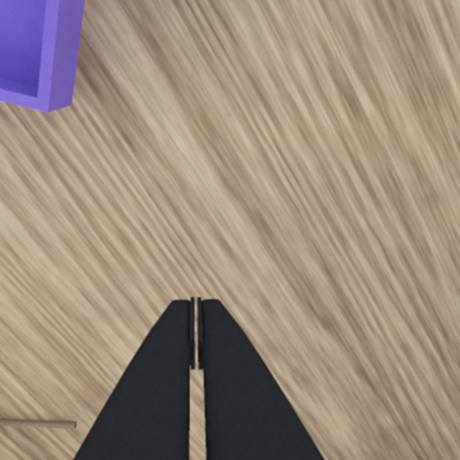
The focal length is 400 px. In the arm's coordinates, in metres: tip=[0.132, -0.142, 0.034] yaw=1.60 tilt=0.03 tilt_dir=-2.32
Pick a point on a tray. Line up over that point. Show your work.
Tray: pixel (8, 22)
Where the gripper would land: (198, 200)
Offset right in the picture ≈ -0.096 m
Offset up in the picture ≈ 0.097 m
Picture right, in the arm's axes = (cos(yaw), sin(yaw)) = (cos(1.60), sin(1.60)) = (-0.029, 1.000)
Picture up, in the arm's axes = (-sin(yaw), cos(yaw)) = (-1.000, -0.029)
Move = offset right * picture right + offset up * picture up = -0.096 * (-0.029, 1.000) + 0.097 * (-1.000, -0.029) = (-0.094, -0.099) m
Target = tip + move = (0.132, -0.142) + (-0.094, -0.099) = (0.038, -0.241) m
Distance to move = sqrt((-0.094)^2 + (-0.099)^2) = 0.137 m
Already lined up (within 0.02 m)? 0.137 >= 0.02, so no
